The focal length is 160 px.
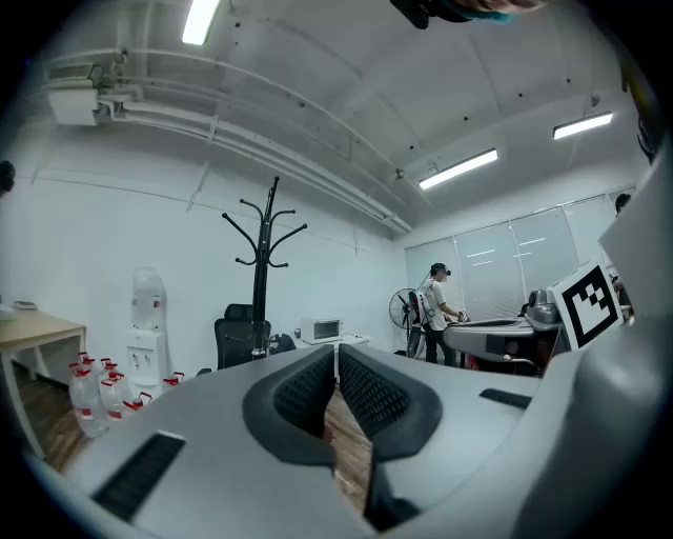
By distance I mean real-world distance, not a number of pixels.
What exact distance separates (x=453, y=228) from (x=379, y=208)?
1.75 m

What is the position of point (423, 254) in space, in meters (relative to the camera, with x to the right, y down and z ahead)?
(1.977, -0.300, 3.301)

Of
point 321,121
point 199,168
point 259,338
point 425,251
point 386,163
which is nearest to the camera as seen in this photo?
point 259,338

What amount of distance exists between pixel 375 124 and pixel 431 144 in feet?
3.62

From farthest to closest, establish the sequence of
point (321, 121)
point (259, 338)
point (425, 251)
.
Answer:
1. point (425, 251)
2. point (321, 121)
3. point (259, 338)

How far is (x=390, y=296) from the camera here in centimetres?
338.1

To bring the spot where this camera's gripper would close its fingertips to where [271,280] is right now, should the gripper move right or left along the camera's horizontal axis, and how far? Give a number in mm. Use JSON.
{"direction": "left", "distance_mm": 767}

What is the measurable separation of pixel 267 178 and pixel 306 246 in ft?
3.75

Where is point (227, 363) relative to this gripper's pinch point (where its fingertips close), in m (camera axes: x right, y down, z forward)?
(-0.993, 0.831, 1.065)

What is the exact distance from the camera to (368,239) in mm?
3225

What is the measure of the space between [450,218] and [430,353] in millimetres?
2757

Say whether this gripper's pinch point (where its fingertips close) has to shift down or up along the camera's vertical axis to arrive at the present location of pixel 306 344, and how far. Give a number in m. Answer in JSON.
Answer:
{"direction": "down", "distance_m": 0.757}

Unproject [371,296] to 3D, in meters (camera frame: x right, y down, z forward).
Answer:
(0.701, 0.548, 2.966)

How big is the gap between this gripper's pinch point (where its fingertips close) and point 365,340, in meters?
1.90

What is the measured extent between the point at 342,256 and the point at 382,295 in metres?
1.26

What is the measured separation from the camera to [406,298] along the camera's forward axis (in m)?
3.10

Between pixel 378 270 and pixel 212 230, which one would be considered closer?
pixel 212 230

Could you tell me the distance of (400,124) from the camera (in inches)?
78.29

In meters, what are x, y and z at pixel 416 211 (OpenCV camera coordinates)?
(2.003, -1.383, 3.533)

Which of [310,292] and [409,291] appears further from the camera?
[409,291]

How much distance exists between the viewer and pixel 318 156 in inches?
100.54

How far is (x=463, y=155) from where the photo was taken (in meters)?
2.17

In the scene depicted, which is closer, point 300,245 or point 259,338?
point 259,338

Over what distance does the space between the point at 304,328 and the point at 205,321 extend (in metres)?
1.05

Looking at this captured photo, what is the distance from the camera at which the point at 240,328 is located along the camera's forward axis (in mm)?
1367

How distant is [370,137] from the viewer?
7.486 ft

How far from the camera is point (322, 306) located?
2.24m
